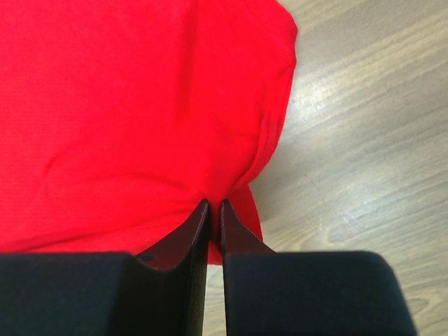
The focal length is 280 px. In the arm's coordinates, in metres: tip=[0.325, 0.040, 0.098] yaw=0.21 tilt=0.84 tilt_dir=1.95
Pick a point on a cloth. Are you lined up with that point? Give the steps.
Cloth: at (134, 105)
Where the gripper would land if lowered vertically: (236, 188)
Gap right in the image: about -0.087 m
Gap up in the image: about 0.072 m
Image right, in the arm's axes = (cos(yaw), sin(yaw)) = (cos(0.21), sin(0.21)) = (0.978, 0.208)
Image up, in the arm's axes = (-sin(yaw), cos(yaw)) = (-0.208, 0.978)
Move = gap right * image right + gap up * image up = -0.087 * (0.978, 0.208) + 0.072 * (-0.208, 0.978) = (-0.100, 0.052) m
Target = tip + move = (0.325, 0.040) + (-0.100, 0.052) = (0.225, 0.092) m
Distance to move = sqrt((-0.100)^2 + 0.052^2) = 0.113 m
Lined up (within 0.02 m)? 0.113 >= 0.02, so no
